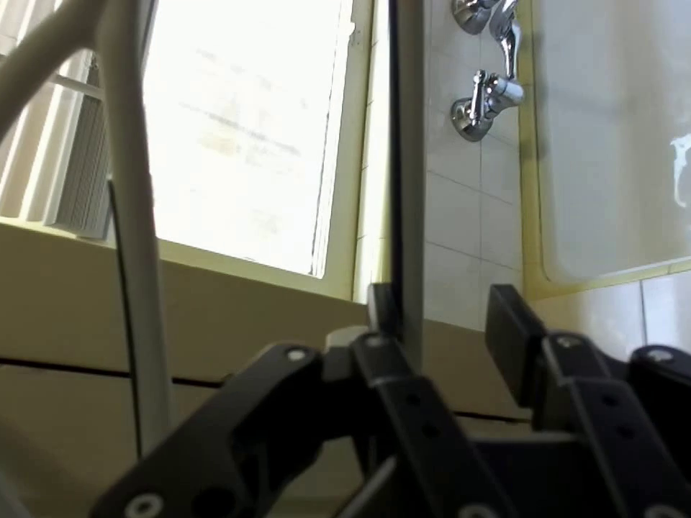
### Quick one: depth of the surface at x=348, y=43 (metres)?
~0.805m

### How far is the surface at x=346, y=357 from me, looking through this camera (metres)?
~0.129m

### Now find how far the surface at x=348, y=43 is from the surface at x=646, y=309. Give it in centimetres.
~55.6cm

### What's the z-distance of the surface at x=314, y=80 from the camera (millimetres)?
~766mm

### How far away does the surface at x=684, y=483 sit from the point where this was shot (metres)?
~0.075m

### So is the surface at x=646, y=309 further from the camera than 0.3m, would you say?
Yes

